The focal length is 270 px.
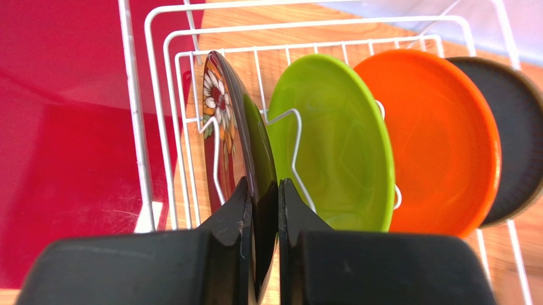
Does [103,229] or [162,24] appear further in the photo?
[162,24]

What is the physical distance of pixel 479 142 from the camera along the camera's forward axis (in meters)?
0.160

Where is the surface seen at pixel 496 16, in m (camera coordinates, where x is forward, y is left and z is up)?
(0.294, -0.248, 0.147)

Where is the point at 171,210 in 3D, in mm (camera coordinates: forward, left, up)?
(250, 88, -54)

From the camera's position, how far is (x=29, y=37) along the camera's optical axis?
0.794ft

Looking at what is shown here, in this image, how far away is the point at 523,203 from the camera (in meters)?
0.186

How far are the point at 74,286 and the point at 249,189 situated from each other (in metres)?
0.083

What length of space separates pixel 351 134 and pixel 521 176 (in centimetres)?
12.8

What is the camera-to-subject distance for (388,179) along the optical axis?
138 millimetres

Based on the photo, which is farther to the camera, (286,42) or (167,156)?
(286,42)

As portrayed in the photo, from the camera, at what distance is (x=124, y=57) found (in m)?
0.254

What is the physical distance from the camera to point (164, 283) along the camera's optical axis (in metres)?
0.031

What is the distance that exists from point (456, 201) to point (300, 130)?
11.3 cm

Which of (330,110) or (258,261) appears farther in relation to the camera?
(330,110)

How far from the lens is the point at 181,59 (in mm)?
265

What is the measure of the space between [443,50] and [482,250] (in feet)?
0.764

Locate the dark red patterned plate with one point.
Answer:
(220, 120)

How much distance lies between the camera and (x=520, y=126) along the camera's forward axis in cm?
18.4

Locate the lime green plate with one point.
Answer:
(331, 146)
